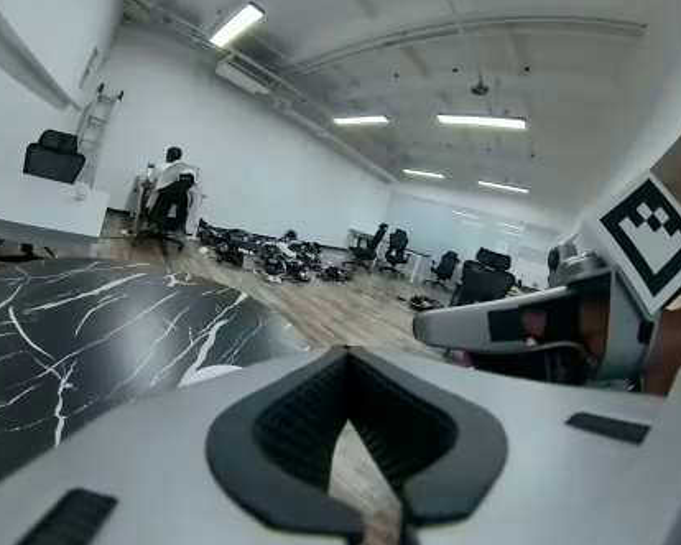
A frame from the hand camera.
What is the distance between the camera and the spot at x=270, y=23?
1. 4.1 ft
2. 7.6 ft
2.
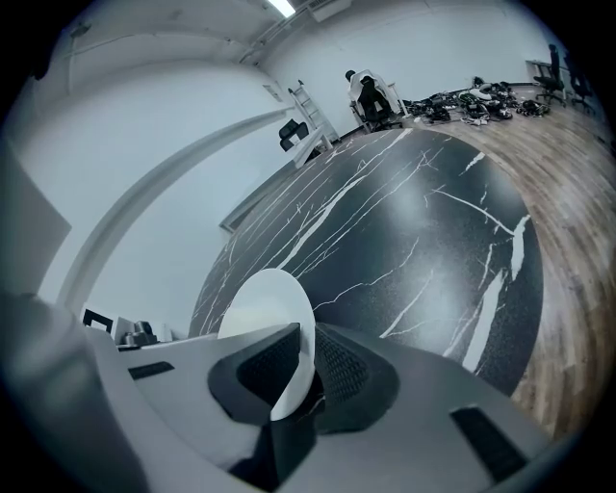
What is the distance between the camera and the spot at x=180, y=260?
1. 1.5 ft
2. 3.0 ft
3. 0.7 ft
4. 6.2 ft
2.
